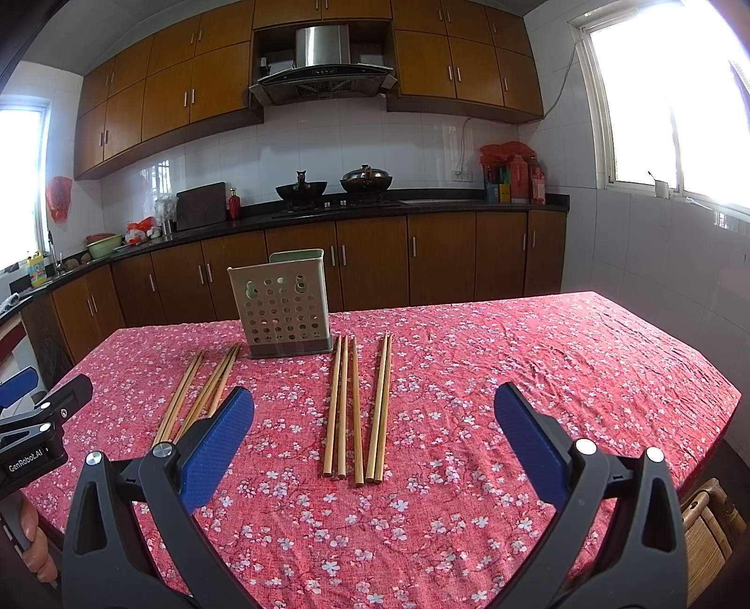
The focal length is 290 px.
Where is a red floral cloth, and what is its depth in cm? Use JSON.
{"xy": [454, 519], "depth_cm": 17.3}
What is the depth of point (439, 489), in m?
0.201
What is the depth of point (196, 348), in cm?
44.5
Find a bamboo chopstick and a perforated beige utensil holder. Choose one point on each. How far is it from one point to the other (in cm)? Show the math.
Bamboo chopstick: at (381, 373), depth ≈ 36.2 cm
Perforated beige utensil holder: at (280, 297), depth ≈ 38.3 cm
Difference in the image plane ≈ 16.9 cm
Depth difference = 38.3 - 36.2 = 2.1 cm
Total distance = √(difference in the image plane² + depth difference²) = √(16.9² + 2.1²) = 17.0 cm
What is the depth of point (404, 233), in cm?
153.4
